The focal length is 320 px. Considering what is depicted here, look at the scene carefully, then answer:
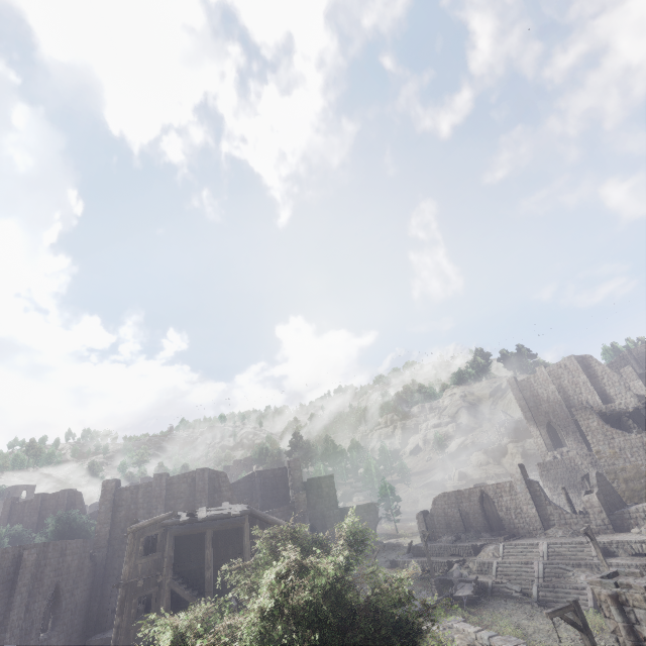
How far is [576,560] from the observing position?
82.5ft

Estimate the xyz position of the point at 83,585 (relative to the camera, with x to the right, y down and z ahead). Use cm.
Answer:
(-2068, 2268, 2786)

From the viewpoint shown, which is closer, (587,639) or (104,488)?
(587,639)

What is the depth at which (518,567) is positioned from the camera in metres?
27.3

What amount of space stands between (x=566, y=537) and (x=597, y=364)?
2754 centimetres

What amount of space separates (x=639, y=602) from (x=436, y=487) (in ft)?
233

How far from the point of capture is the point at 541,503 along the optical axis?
31.7 m

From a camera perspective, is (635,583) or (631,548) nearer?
(635,583)

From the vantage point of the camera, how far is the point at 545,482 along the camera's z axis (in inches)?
1775

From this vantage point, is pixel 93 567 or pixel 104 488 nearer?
pixel 93 567

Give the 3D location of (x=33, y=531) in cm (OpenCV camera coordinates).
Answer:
(-4412, 3180, 4928)

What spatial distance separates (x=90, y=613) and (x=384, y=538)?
38.4 m

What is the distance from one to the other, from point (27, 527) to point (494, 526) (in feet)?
219

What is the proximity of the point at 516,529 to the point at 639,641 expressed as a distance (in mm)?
24391

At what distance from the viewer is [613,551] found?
24484 millimetres

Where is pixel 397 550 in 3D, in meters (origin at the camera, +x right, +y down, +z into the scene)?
(10.12, 31.05, 44.06)

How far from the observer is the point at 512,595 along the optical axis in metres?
25.4

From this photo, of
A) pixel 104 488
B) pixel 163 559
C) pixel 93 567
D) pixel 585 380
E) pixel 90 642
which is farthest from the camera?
pixel 585 380

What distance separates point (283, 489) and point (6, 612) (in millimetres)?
27204

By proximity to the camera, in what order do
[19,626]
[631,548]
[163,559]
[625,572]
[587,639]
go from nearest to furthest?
1. [587,639]
2. [625,572]
3. [163,559]
4. [19,626]
5. [631,548]

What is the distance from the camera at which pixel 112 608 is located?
28938 millimetres

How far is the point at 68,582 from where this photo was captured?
2620 centimetres

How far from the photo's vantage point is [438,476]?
7994 centimetres
